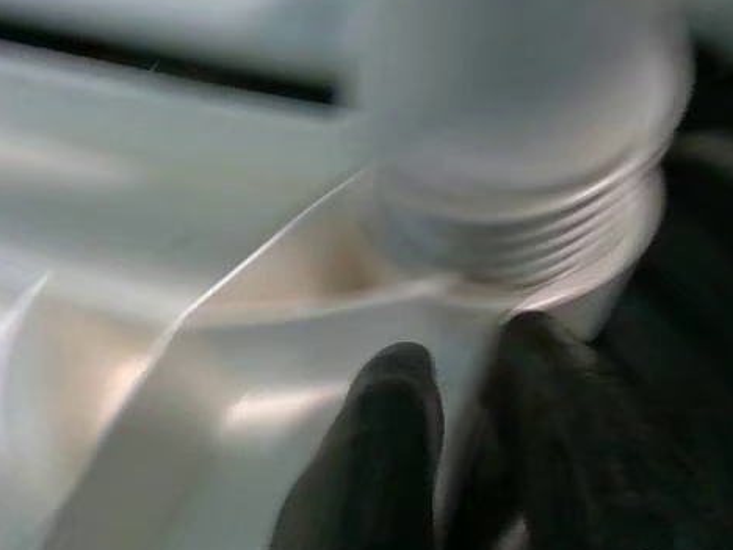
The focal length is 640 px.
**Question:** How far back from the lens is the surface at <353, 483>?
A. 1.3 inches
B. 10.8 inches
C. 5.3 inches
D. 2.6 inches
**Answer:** D

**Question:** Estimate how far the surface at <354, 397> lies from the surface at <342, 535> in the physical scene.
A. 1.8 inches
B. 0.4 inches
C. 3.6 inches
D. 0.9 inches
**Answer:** D

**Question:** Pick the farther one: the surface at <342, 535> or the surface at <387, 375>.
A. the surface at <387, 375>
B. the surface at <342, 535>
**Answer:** A

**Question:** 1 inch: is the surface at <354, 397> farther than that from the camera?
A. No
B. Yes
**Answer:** B

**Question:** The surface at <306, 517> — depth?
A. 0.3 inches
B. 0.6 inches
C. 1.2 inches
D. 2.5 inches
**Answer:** D

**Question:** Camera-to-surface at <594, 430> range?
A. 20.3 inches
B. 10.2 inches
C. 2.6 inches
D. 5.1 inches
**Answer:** C

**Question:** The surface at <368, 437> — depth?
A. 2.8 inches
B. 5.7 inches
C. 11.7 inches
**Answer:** A

